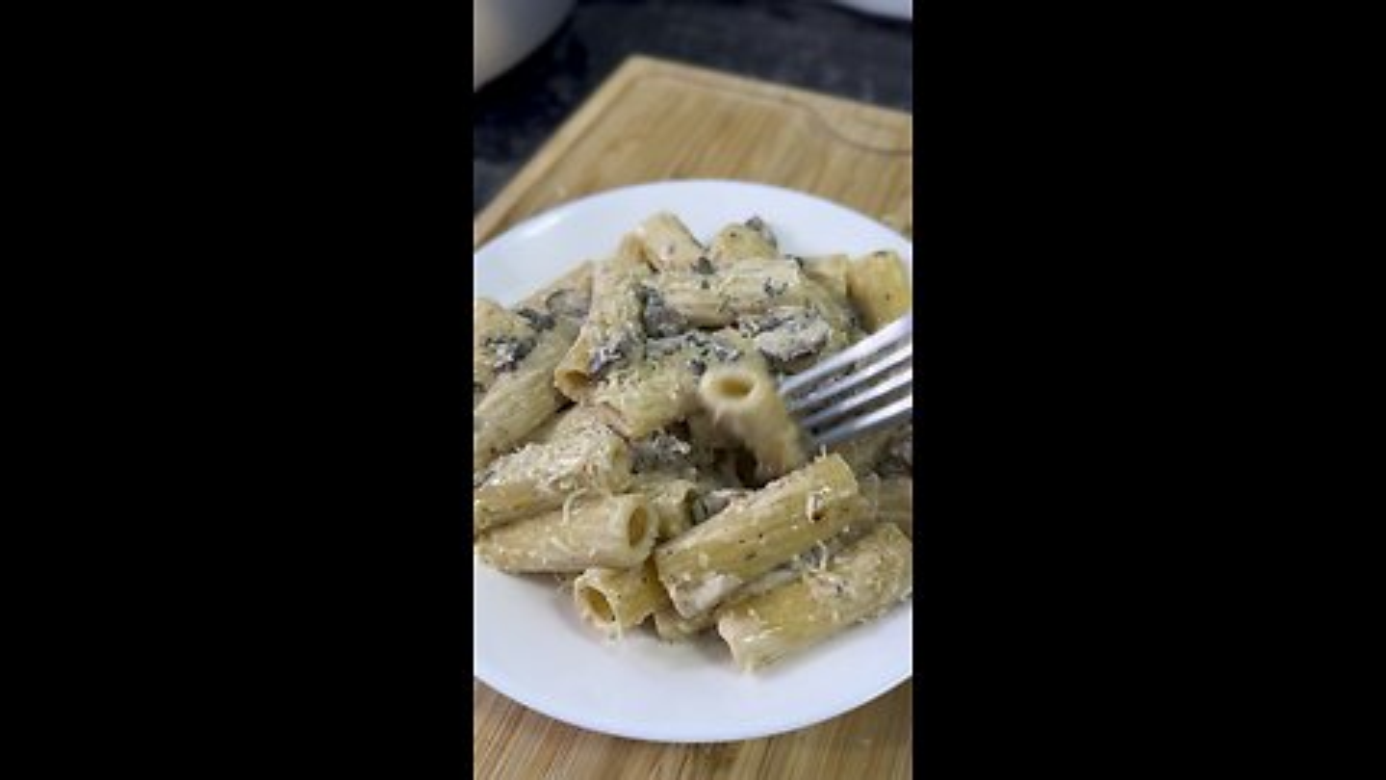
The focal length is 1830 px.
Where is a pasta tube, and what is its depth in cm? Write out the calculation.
Pixel: (757, 535)
Endpoints: (665, 587), (853, 478)
Span in the image = √((853 - 665)² + (587 - 478)²) = 217 px
Physical span ≈ 6.2 cm
Distance from the camera = focal length × physical span / span in the image = 1830 × 6.2 / 217 = 52.3 cm
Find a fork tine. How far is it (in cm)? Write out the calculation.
Pixel: (850, 356)
Endpoints: (781, 394), (913, 322)
Span in the image = √((913 - 781)² + (394 - 322)²) = 150 px
Physical span ≈ 4.6 cm
Distance from the camera = focal length × physical span / span in the image = 1830 × 4.6 / 150 = 56.1 cm
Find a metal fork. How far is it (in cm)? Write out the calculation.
Pixel: (856, 388)
Endpoints: (801, 426), (913, 348)
Span in the image = √((913 - 801)² + (426 - 348)²) = 136 px
Physical span ≈ 4.1 cm
Distance from the camera = focal length × physical span / span in the image = 1830 × 4.1 / 136 = 55.2 cm
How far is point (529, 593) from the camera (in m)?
0.547
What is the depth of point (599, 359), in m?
0.560
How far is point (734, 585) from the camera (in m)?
0.525
